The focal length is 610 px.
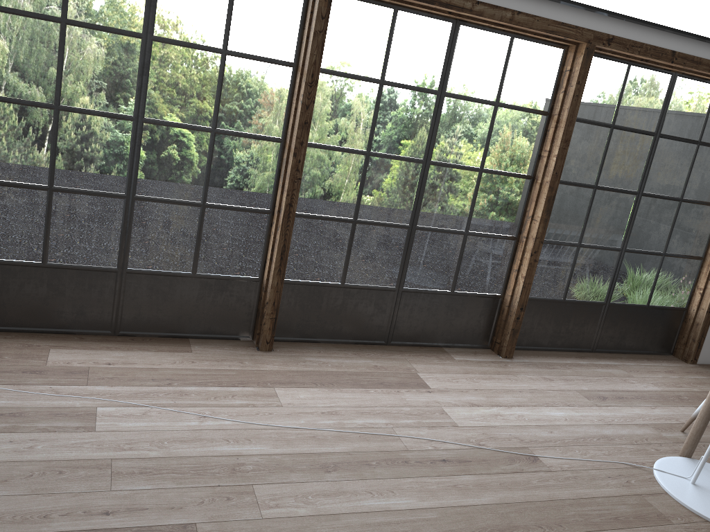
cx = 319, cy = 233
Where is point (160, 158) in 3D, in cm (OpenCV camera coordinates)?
(-89, -41, 341)

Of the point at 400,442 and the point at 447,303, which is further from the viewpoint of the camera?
the point at 447,303

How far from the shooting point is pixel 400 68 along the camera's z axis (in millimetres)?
3684

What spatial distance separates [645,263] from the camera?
15.4ft

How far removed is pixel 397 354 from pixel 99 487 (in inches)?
87.1

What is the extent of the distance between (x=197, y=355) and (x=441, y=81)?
2.20 meters

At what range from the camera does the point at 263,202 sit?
3.65 metres

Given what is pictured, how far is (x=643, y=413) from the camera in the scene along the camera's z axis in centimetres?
383

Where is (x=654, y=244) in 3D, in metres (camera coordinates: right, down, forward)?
(2.55, 0.08, 4.66)

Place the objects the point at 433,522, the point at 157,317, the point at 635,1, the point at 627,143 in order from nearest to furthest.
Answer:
the point at 433,522 < the point at 157,317 < the point at 635,1 < the point at 627,143

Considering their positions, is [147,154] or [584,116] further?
[584,116]

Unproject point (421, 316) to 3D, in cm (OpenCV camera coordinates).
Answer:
(70, 58, 420)

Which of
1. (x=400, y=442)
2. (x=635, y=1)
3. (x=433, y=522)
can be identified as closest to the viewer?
(x=433, y=522)

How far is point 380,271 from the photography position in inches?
158

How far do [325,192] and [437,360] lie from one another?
1370 mm

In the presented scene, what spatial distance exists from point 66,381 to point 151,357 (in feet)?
1.66

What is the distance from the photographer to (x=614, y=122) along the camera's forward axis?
4246 mm

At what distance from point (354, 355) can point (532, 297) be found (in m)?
1.45

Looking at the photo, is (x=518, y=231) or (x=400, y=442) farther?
(x=518, y=231)

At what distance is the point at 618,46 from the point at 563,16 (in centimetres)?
47

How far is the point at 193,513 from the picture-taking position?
7.45 feet

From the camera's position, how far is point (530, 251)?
416 cm

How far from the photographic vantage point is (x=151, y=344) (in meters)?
3.57
